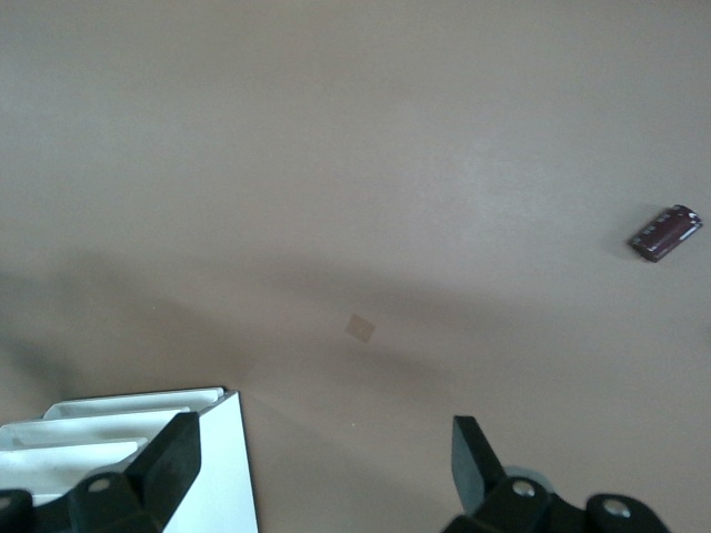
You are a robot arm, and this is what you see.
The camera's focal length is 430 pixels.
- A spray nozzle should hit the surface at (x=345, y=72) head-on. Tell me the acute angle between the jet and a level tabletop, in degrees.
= 90
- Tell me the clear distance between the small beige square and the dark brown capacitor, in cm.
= 27
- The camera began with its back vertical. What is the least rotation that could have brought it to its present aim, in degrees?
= 76
